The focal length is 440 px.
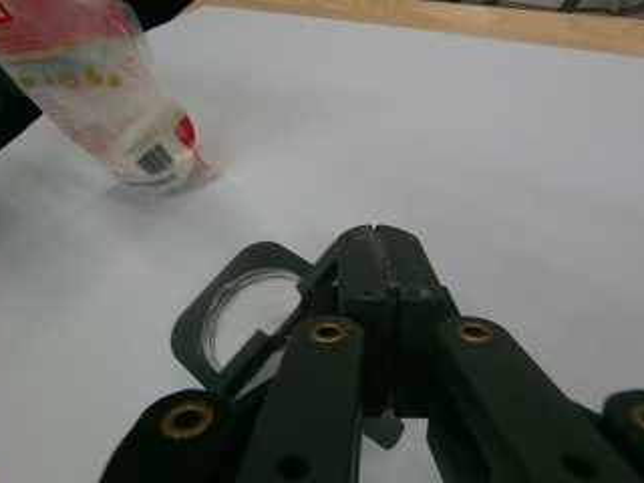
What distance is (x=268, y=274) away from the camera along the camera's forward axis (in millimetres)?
214

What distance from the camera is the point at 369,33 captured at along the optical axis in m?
0.449

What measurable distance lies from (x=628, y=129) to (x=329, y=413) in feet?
1.083

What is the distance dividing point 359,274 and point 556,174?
0.255m

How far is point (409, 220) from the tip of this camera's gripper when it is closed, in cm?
20.2

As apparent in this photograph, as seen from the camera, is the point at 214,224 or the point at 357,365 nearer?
the point at 357,365

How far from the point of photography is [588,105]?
31.2 centimetres

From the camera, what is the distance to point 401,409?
0.267 feet

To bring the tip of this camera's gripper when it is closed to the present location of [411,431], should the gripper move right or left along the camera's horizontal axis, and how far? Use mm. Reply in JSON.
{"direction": "right", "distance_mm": 35}

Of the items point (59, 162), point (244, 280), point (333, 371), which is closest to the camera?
point (333, 371)

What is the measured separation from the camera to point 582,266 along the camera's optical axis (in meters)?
0.250

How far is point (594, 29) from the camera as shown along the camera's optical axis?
0.378m

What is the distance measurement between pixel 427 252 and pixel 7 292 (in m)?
0.365

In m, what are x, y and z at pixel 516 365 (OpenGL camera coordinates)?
(0.029, -0.018, -0.063)

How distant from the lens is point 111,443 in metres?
0.284

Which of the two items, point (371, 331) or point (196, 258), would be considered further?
point (196, 258)

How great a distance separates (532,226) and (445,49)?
0.209 meters

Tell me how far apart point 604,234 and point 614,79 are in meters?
0.141

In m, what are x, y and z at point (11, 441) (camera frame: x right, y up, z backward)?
(-0.215, -0.139, -0.310)

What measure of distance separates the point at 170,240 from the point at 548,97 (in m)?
0.322

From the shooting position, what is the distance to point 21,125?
0.597 meters

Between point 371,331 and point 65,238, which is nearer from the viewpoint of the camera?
point 371,331

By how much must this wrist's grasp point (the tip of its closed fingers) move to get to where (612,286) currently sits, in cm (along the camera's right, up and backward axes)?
(15.0, -1.9, -12.6)

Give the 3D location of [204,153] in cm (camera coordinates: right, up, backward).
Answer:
(-11.1, 8.3, -41.7)

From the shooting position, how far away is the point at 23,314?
374 millimetres

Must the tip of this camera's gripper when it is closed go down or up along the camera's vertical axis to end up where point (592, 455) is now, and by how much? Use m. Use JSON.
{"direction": "down", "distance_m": 0.017}

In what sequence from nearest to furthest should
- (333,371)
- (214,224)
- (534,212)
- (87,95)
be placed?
(333,371) → (534,212) → (87,95) → (214,224)
